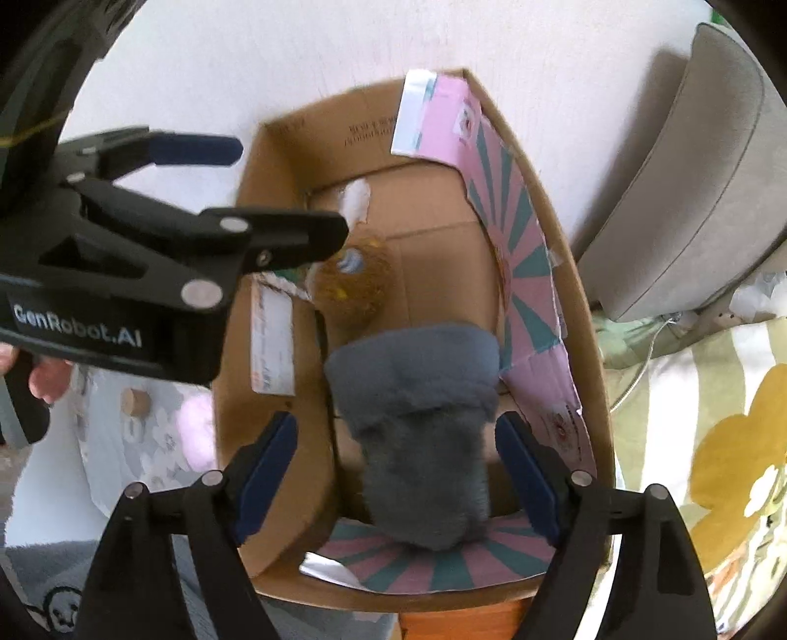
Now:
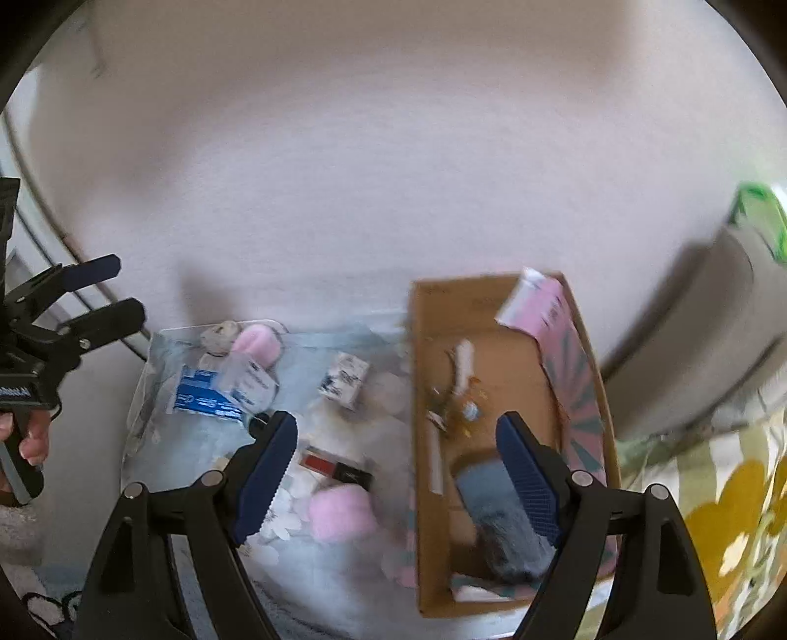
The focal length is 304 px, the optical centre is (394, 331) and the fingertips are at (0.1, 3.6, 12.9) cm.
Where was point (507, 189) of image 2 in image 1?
out of view
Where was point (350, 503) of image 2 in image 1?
[204, 416]
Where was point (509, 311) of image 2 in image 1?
[405, 135]
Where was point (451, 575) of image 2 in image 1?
[334, 521]
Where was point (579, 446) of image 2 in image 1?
[523, 305]
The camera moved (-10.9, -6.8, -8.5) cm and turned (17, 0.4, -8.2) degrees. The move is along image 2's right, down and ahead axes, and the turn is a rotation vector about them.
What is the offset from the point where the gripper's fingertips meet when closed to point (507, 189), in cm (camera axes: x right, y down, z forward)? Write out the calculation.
Same point in image 1: out of view, so can't triangulate
Depth by eye ≈ 23.9 cm
Right of the camera ≈ 10.2 cm
Down from the camera ≈ -12.8 cm
From the fingertips = (right, down, depth) - fingertips = (10.2, -12.8, 23.9) - (0.1, 3.6, 12.9) = (10.1, -16.4, 11.0) cm
If I closed now, would that point be between the fingertips? no
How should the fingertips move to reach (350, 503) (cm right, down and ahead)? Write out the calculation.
Same point in image 1: (204, 416)
Lens distortion: too large to triangulate
Depth by eye ≈ 24.4 cm
Right of the camera ≈ -4.1 cm
Down from the camera ≈ 15.7 cm
From the fingertips = (right, down, depth) - fingertips = (-4.1, 15.7, 24.4) - (0.1, 3.6, 12.9) = (-4.2, 12.1, 11.5) cm
If I closed now, would that point be between the fingertips? no
